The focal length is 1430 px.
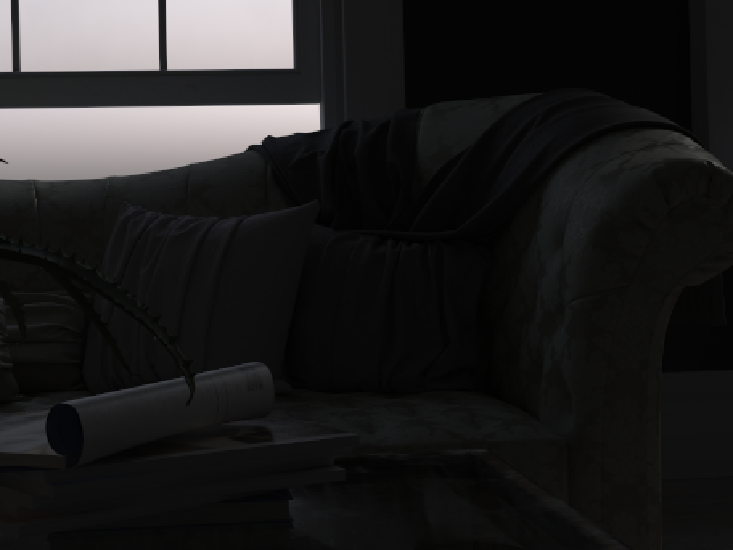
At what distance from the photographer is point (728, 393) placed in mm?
4514

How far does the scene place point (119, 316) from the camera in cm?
327

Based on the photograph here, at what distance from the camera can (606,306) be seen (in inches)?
107

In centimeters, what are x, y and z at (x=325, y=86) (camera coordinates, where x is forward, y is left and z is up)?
(419, 12, 56)

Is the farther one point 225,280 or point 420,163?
point 420,163

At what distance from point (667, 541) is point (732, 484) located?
784 millimetres

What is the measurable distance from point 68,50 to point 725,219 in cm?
218

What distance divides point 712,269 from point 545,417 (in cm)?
44

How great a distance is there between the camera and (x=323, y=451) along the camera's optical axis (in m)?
1.39

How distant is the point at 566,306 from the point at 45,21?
2.04 meters

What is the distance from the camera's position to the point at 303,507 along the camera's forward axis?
4.71 ft

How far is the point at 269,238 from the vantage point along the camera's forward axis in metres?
3.24

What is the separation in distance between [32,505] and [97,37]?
3110mm

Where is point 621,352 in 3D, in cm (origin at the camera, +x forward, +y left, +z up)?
(272, -48, -15)

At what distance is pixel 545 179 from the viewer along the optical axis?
3134 mm

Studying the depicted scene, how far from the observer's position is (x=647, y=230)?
2.73 m

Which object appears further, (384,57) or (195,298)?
(384,57)

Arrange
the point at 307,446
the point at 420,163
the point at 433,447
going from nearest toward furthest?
1. the point at 307,446
2. the point at 433,447
3. the point at 420,163

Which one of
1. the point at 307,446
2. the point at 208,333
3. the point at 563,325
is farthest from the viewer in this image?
the point at 208,333

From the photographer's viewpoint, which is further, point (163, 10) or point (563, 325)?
point (163, 10)

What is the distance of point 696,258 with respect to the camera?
2.74 m

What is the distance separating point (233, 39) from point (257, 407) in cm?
291

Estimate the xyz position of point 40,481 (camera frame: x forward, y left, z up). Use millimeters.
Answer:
(1229, 280, -178)
